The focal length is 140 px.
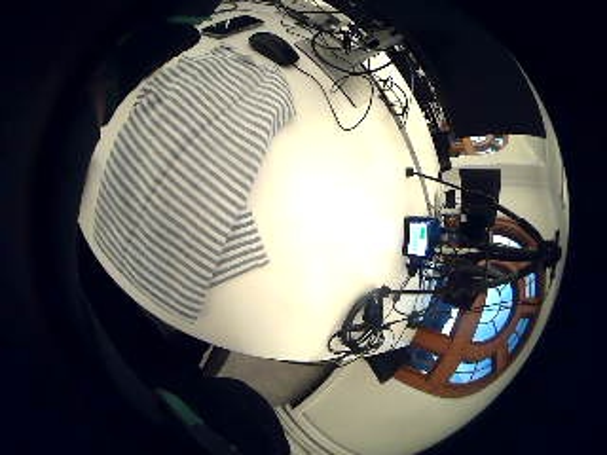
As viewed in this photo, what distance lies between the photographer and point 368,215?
0.306 meters

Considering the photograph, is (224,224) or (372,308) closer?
(224,224)

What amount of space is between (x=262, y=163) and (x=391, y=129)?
0.459 meters

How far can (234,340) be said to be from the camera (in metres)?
0.153

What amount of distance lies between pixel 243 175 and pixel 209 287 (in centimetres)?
13.7

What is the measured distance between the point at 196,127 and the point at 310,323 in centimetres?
33.9

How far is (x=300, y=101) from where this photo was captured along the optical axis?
0.669 feet

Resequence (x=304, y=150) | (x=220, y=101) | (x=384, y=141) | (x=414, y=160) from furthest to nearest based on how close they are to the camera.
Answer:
(x=414, y=160), (x=384, y=141), (x=304, y=150), (x=220, y=101)

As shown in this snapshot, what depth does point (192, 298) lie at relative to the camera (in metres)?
0.117

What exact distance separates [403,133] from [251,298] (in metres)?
0.726

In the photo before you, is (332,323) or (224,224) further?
(332,323)

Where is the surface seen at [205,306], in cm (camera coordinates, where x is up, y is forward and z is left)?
(-11.0, 13.7, 12.9)

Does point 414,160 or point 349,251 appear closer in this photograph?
point 349,251

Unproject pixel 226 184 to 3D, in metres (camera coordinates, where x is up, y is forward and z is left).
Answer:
(0.037, 0.138, 0.087)

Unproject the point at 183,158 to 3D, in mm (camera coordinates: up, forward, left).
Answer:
(64, 111, 131)

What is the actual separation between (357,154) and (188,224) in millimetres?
317

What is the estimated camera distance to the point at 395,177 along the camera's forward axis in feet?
1.255

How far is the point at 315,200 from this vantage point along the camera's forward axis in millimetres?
226

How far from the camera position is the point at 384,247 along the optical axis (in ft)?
1.142

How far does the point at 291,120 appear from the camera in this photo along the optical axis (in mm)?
197

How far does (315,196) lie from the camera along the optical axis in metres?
0.225

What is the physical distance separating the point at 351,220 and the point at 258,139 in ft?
0.702

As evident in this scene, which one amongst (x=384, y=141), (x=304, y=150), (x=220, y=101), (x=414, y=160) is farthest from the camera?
(x=414, y=160)
